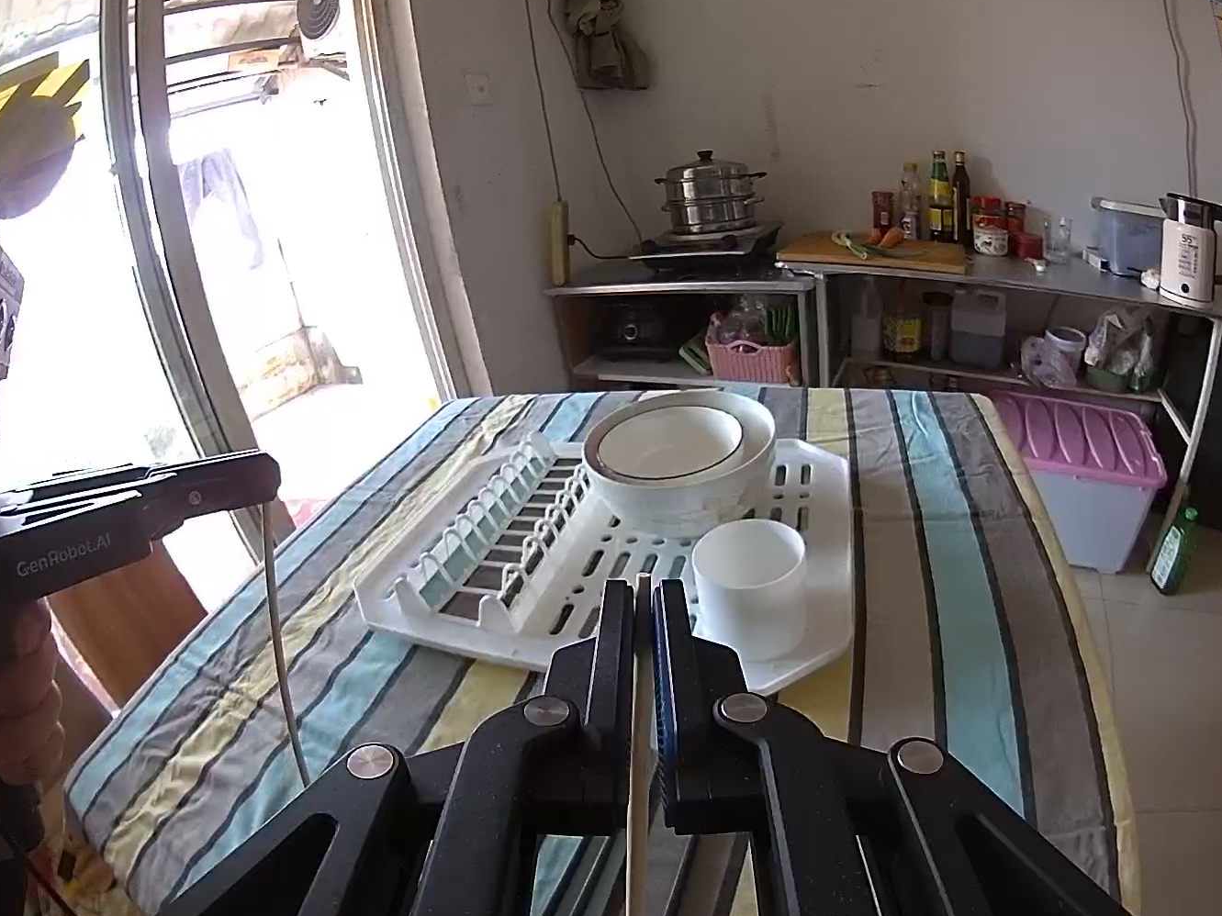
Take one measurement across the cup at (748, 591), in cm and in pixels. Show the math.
Physical size ≈ 8.8 cm
Edges: (748, 519), (748, 661)
Apparent size = 661 − 519 = 142 px
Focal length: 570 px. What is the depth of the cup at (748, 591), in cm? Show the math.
Depth = focal length × physical size / apparent size = 570 × 8.8 / 142 = 35.3 cm
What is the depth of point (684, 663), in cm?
9.3
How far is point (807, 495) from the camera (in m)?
0.466
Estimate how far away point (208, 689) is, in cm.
35.1
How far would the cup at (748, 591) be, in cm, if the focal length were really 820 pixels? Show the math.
Depth = focal length × physical size / apparent size = 820 × 8.8 / 142 = 50.8 cm
